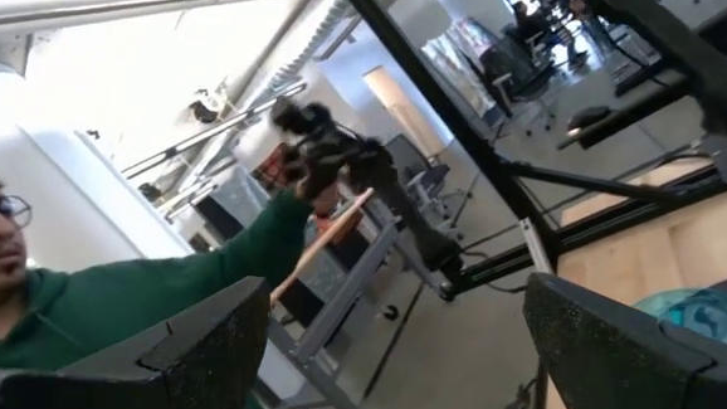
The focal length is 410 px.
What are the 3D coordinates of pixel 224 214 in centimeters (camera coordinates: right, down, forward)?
(-115.8, 8.6, 338.8)

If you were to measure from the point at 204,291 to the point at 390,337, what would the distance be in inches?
96.95

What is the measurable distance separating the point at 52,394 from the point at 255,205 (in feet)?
11.814

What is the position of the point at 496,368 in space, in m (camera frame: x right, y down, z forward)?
(0.646, 0.797, 1.957)

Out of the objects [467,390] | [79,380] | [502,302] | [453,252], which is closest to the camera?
[79,380]

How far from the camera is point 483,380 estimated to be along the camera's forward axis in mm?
1934

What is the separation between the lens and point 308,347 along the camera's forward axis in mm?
1952

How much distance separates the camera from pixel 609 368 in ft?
0.248

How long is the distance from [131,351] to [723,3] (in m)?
1.332

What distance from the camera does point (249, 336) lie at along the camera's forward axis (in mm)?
89

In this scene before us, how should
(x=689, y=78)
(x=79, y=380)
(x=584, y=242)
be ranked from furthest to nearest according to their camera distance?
(x=584, y=242) > (x=689, y=78) > (x=79, y=380)

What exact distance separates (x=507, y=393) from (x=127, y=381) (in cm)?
202.3

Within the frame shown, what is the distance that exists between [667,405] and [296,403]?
2374 millimetres

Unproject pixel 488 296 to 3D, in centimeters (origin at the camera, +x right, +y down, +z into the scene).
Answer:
(78.8, 58.0, 255.0)

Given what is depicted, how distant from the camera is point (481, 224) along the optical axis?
3.587 m

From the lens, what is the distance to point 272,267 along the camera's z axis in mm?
700

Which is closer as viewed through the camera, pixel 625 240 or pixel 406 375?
pixel 625 240

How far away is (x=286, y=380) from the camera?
233.9 cm

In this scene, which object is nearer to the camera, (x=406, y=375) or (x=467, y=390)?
(x=467, y=390)

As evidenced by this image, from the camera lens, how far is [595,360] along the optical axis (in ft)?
0.261

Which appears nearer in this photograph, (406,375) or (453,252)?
(453,252)

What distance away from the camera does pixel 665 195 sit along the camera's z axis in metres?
0.717

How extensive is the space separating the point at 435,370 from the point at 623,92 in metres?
1.711
